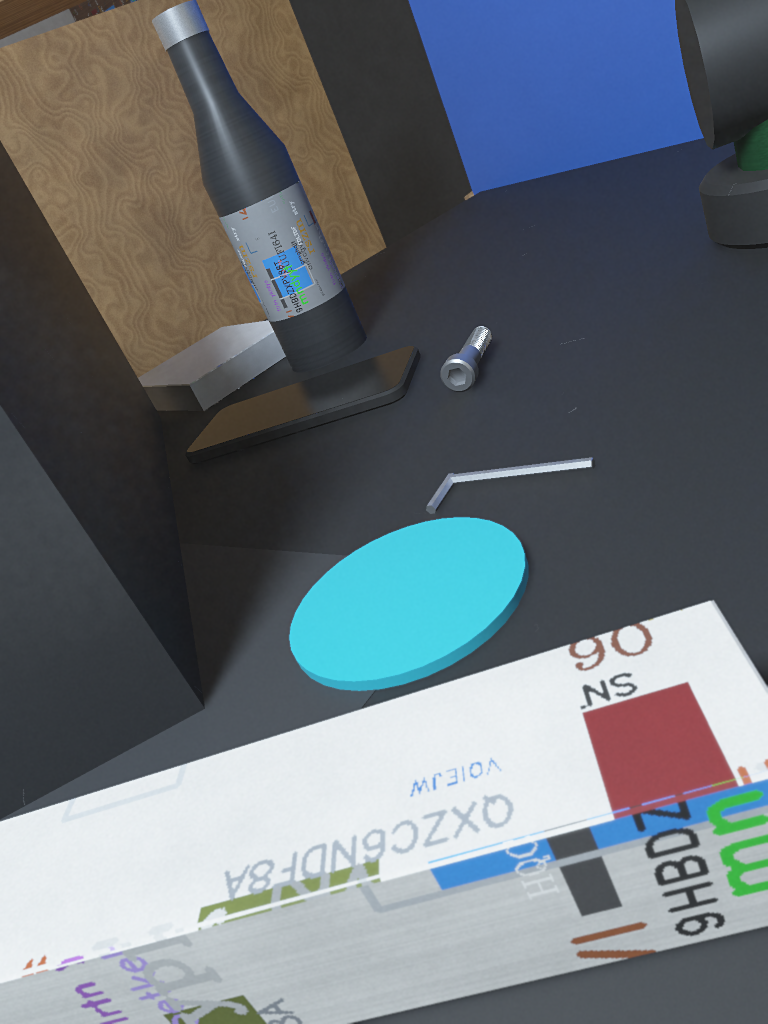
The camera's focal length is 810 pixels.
1. How far do you reckon the bolt at (466,361) is from the box at (213,367)? Use a full sentence.
In the real scene, the bolt at (466,361) and the box at (213,367) are separated by 25.1 cm, point to point.
2. Distance of the box at (213,367) from the lens? Use a full sentence.
From the lens, the box at (213,367) is about 59.6 cm away.
3. Could you check if the spot at (650,270) is closer to the camera than 30 cm?
No
4. Please tell me the depth of the bolt at (466,361) as seen from the camera. Use a full sentence.
From where the picture was taken, the bolt at (466,361) is about 41.2 cm away.
5. Checking: how far is the coaster at (409,604) from the hex key at (506,475)? Use a full sentence.
The vector from the coaster at (409,604) to the hex key at (506,475) has a length of 8.1 cm.
6. Could you estimate how far the coaster at (409,604) is from the camera? Use a full sentence.
Seen from the camera, the coaster at (409,604) lies at a depth of 26.7 cm.
7. Tell me the distance from the viewpoint to the hex key at (506,475). Tell me briefly.
The hex key at (506,475) sits 32.0 cm from the camera.
8. Is the camera more than 10 cm away from the spot at (39,722)?
Yes
